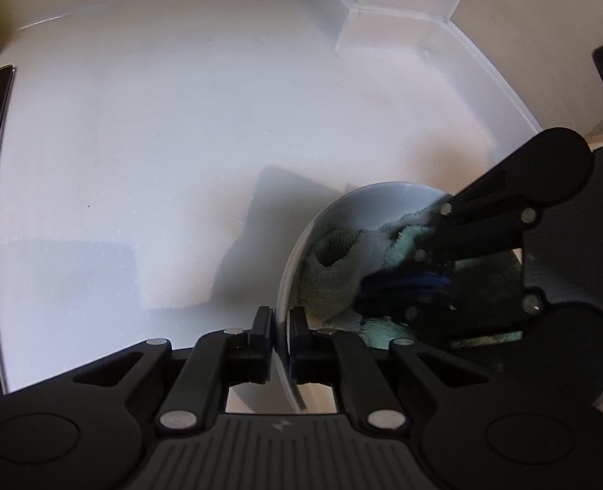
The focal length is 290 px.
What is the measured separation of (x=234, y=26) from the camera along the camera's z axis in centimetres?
26.5

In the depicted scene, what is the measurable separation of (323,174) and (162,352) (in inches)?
6.39

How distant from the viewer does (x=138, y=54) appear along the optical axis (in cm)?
21.2

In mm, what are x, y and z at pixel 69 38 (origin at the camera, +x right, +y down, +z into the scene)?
(-270, -249, 206)

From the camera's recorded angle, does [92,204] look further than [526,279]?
Yes

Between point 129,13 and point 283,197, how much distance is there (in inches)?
13.17

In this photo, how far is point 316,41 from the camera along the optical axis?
288 mm

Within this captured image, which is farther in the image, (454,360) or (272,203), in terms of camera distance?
(272,203)

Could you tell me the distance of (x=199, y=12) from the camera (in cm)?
26.5

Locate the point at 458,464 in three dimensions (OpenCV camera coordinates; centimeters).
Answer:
(3.2, 4.2, 4.0)

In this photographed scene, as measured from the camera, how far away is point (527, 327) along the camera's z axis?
0.244ft

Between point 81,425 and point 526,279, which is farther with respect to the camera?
point 526,279

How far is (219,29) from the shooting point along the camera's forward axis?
256 millimetres

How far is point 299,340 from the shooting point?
96mm

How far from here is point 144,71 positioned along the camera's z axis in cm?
20.5

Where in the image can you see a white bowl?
(372, 199)

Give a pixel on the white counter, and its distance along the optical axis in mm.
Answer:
(170, 127), 189 mm

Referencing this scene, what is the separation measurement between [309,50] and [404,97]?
0.383 feet

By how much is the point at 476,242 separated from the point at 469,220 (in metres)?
0.013
